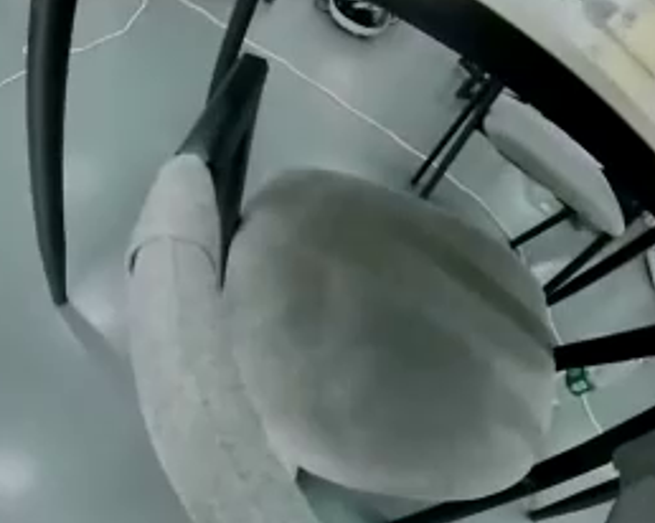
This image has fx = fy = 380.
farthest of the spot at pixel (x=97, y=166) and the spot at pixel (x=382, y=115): The spot at pixel (x=382, y=115).
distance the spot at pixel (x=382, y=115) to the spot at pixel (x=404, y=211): 1.14m.
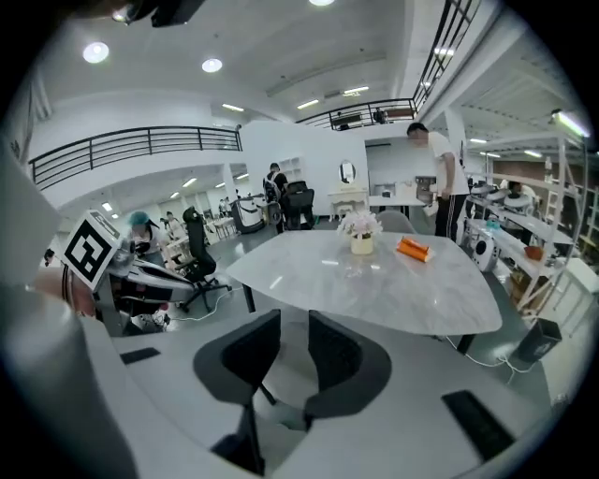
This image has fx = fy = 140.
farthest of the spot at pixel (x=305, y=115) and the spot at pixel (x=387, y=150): The spot at pixel (x=305, y=115).
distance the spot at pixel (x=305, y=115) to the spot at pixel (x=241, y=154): 4.89m.
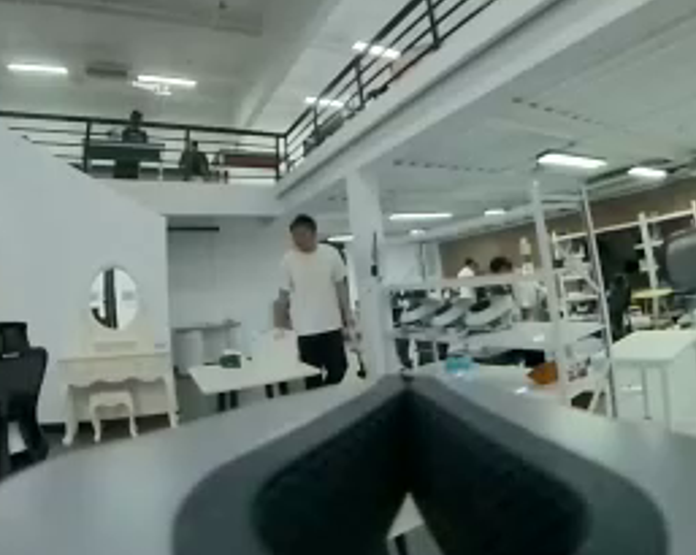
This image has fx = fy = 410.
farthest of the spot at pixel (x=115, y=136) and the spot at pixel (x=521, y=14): The spot at pixel (x=115, y=136).
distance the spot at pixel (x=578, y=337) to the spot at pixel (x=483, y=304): 0.90m.
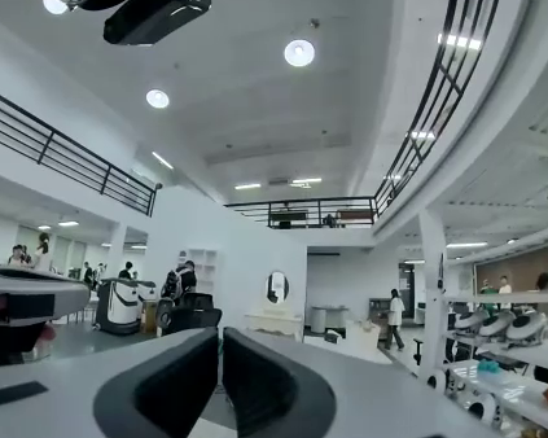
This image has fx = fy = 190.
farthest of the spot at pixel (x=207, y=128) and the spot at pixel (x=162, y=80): The spot at pixel (x=207, y=128).
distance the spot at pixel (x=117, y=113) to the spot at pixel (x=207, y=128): 2.76m.
